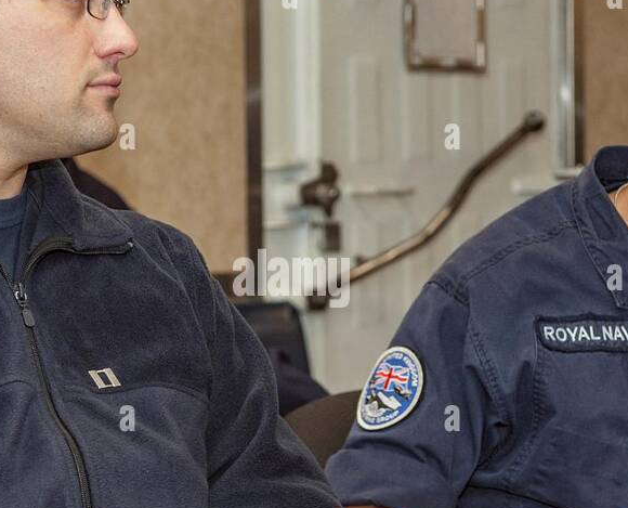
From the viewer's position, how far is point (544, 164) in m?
5.20

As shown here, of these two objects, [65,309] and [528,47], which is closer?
[65,309]

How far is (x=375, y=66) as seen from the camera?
4.65 meters

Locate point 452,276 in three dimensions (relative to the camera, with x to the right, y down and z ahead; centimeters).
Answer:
(16, 3, 212)

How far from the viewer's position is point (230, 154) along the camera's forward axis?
173 inches

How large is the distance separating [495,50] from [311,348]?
1.08 meters

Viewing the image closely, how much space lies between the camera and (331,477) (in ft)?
6.64

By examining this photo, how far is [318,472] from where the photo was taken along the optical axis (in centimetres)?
180

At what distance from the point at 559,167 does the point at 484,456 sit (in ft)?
10.5

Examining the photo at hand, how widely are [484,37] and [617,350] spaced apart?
2974 millimetres

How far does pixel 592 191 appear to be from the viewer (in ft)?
7.19

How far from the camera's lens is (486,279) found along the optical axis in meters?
2.10

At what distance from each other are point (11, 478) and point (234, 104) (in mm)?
2933

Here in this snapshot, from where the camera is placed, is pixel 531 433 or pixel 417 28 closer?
pixel 531 433

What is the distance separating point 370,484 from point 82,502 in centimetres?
52

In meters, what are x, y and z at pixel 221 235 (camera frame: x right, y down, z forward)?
(-0.22, -0.04, 4.34)

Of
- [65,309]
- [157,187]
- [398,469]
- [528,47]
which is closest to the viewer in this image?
[65,309]

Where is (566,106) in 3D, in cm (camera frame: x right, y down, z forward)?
(73, -43, 522)

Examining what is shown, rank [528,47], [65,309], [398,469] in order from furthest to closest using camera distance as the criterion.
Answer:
[528,47] → [398,469] → [65,309]

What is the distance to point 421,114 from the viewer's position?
15.7 ft

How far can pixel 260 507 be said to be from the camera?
1744 millimetres

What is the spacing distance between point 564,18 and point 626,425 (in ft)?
10.8
